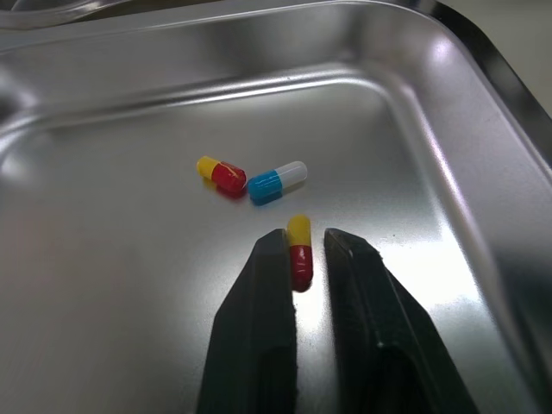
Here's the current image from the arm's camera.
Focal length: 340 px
Q: Would you say the spot at pixel column 266, row 329 or the spot at pixel column 260, row 32 is farther from the camera?
A) the spot at pixel column 260, row 32 B) the spot at pixel column 266, row 329
A: A)
Q: Would you say the spot at pixel column 134, row 49 or the spot at pixel column 193, row 304 is farther from the camera?
A) the spot at pixel column 134, row 49 B) the spot at pixel column 193, row 304
A: A)
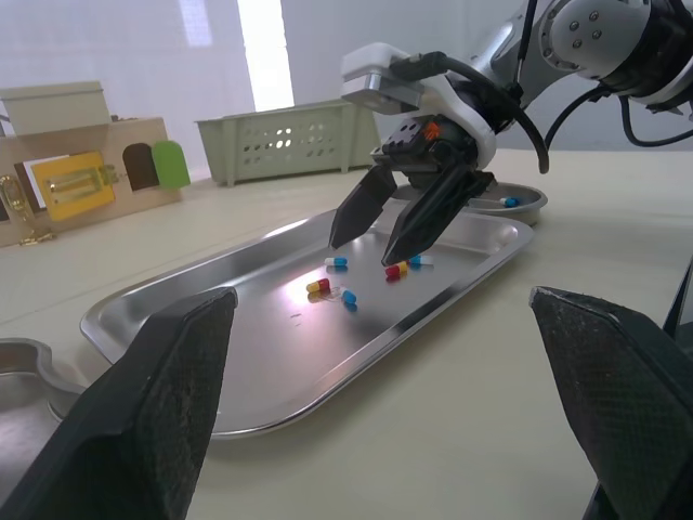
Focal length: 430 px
Q: Would you say the spot at pixel column 624, row 362 or the spot at pixel column 28, row 180 is farther from the camera?
A) the spot at pixel column 28, row 180 B) the spot at pixel column 624, row 362
A: A)
Q: Would you say the spot at pixel column 344, row 375 or the spot at pixel column 618, row 410 is farther from the camera?
A) the spot at pixel column 344, row 375 B) the spot at pixel column 618, row 410
A: A)
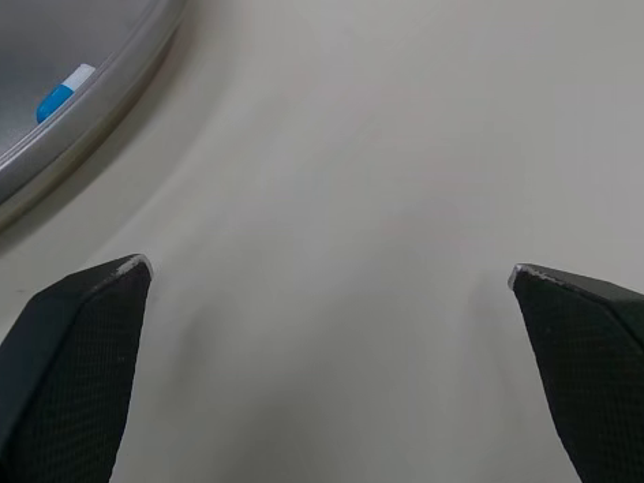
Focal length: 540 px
Q: Would you say the spot at pixel column 42, row 153 or the spot at pixel column 190, row 168 is farther from the camera?
A) the spot at pixel column 190, row 168 B) the spot at pixel column 42, row 153
A: A)
Q: Would you say the spot at pixel column 543, row 292 or the spot at pixel column 452, row 362 is farther from the camera?
A) the spot at pixel column 543, row 292 B) the spot at pixel column 452, row 362
A: B)
